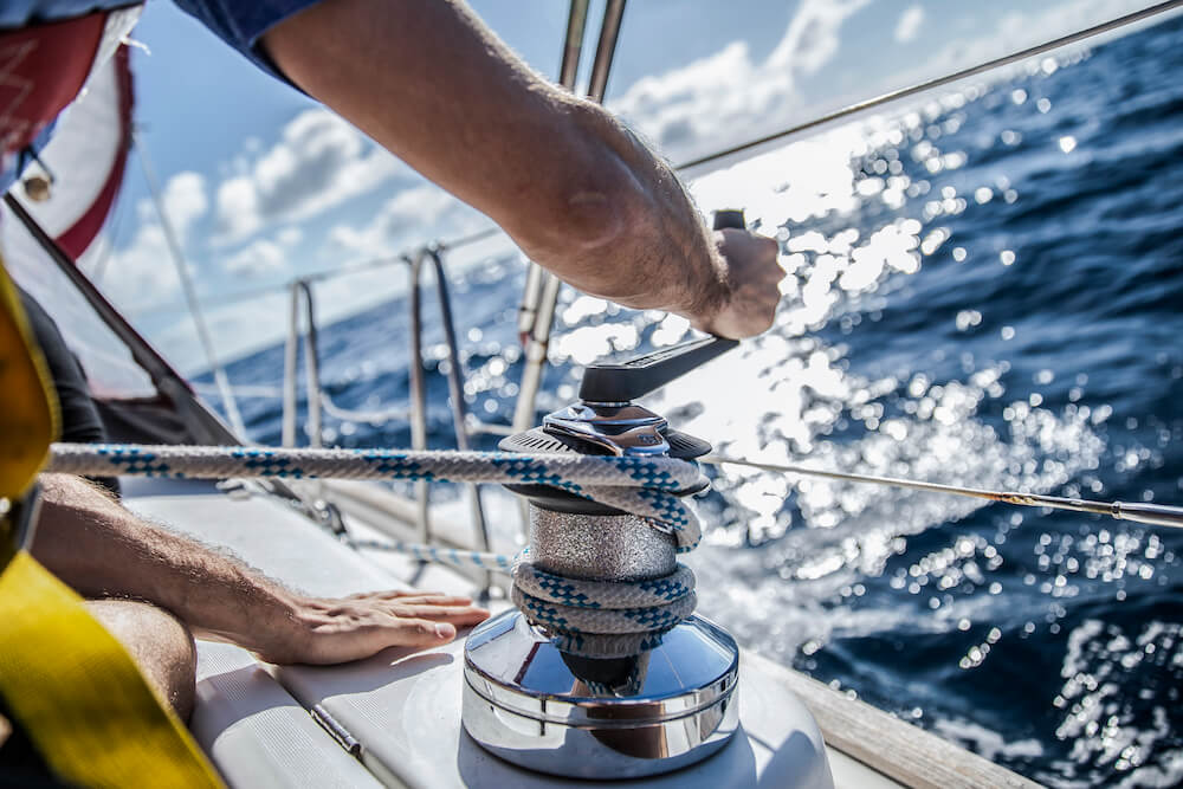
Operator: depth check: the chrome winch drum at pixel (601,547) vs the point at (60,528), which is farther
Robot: The point at (60,528).
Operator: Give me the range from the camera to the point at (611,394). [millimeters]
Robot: Looks like 592 millimeters.
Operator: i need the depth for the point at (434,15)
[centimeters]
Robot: It's 46 centimeters away.
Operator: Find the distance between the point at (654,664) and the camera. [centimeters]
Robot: Around 58 centimeters.
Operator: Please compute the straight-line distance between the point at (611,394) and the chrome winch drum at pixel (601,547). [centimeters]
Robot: My estimate is 8 centimeters.
